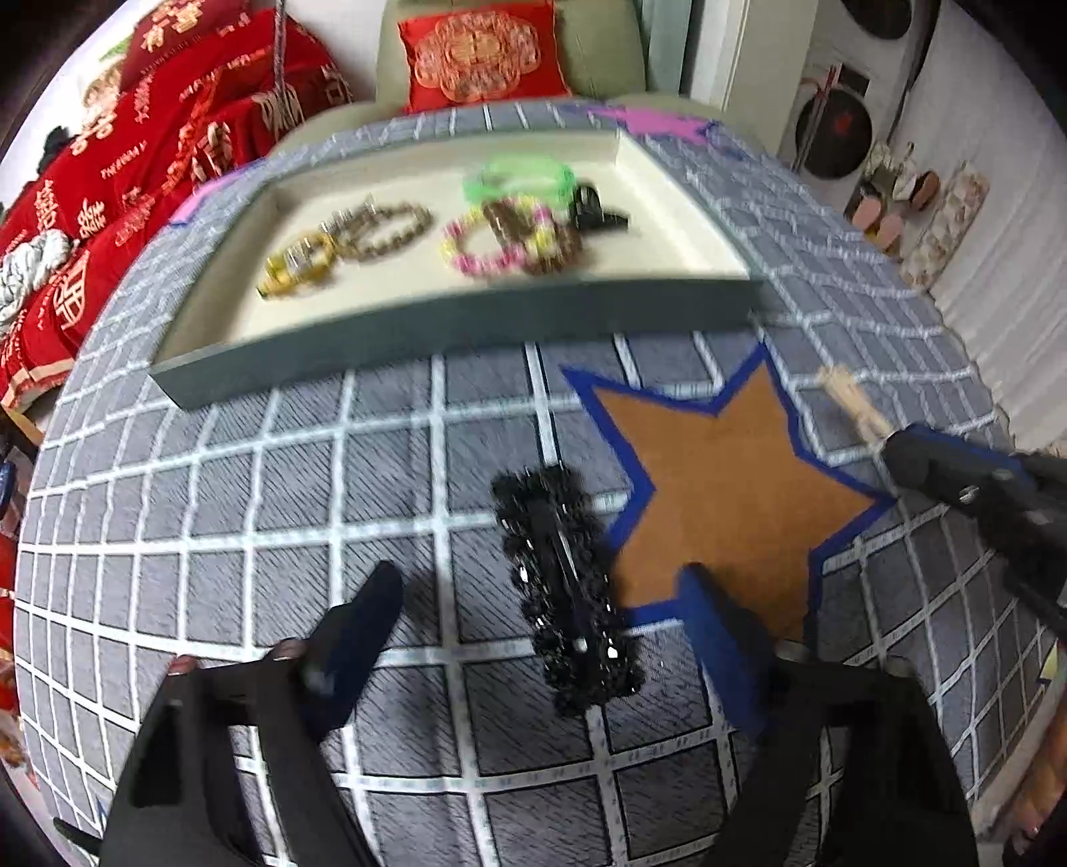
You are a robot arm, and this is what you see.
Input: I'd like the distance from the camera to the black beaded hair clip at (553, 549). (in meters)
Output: 0.123 meters
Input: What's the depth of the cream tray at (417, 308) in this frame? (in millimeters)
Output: 139 millimeters
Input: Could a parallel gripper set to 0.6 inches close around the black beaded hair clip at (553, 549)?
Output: Nope
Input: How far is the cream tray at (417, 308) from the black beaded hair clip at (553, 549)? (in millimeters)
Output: 97 millimeters
